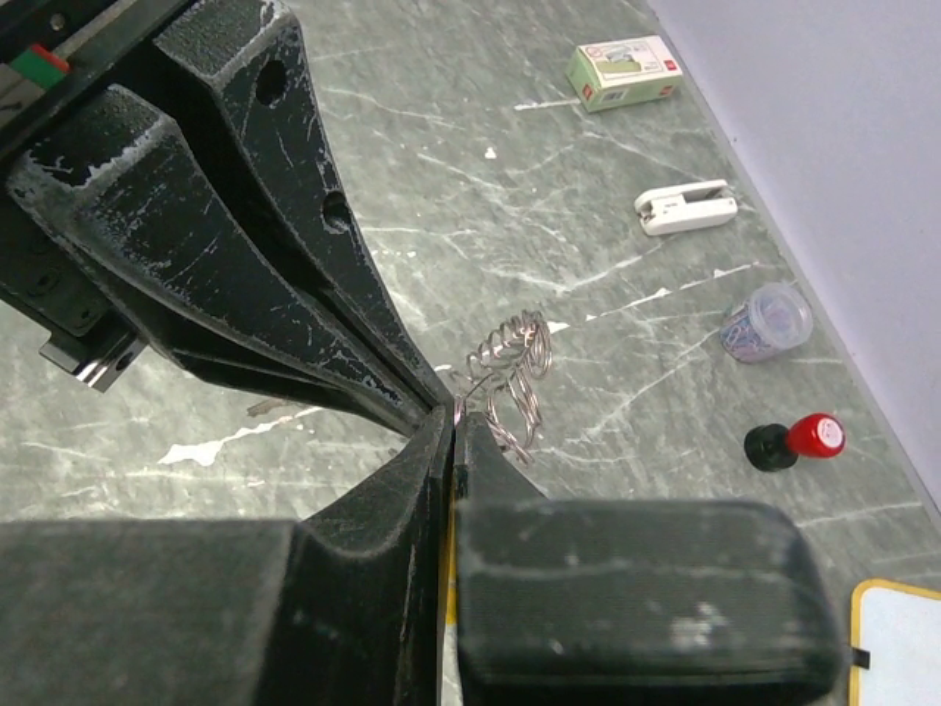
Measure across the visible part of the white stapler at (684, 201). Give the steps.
Real span ≈ 4.4 cm
Edges: (682, 185), (690, 230)
Apparent span = √((690 - 682)² + (230 - 185)²) = 46 px
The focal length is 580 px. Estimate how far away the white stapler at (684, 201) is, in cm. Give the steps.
Depth = focal length · real span / apparent span = 580 · 4.4 / 46 = 55.5 cm
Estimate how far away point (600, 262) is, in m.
0.54
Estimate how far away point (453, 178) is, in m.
0.52
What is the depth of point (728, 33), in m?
0.62
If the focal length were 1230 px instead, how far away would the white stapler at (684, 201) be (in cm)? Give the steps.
Depth = focal length · real span / apparent span = 1230 · 4.4 / 46 = 117.7 cm
